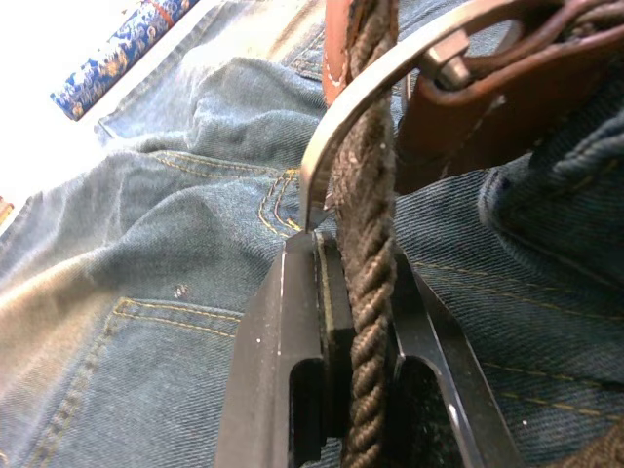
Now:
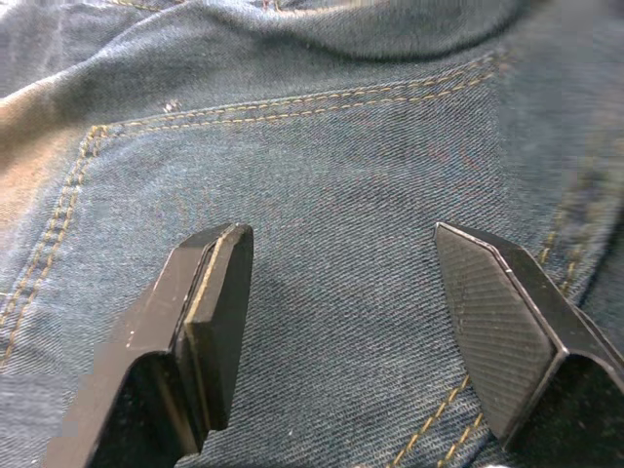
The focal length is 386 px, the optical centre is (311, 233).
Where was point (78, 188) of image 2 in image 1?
[83, 379]
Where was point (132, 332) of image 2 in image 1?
on the gripper
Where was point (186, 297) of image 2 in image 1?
on the gripper
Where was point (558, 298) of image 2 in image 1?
on the gripper
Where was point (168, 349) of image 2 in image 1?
on the gripper
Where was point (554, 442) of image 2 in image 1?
on the gripper
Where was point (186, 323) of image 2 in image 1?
on the gripper
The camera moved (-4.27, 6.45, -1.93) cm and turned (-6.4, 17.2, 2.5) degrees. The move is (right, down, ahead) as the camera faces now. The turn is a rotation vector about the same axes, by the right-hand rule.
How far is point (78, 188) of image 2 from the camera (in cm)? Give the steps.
Match in image 1: (83, 379)
Lens distortion: small
Corrected for the turn = (83, 379) rotated by (6.4, -17.2, -2.5) degrees = (-90, 378)
Parallax in y = 378 - 188 = 190 px
Pixels from centre = 378 - 233 = 145 px
Depth = (focal length * move down - pixels from centre * move ahead) / parallax = (386 * 6.45 - 145 * (-1.93)) / 190 = (2489.7 - (-279.85)) / 190 = 2769.55 / 190 = 14.6 cm
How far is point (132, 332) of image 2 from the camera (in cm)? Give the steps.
Match in image 1: it moves with the camera, so can't triangulate
Depth by eye: about 6.0 cm
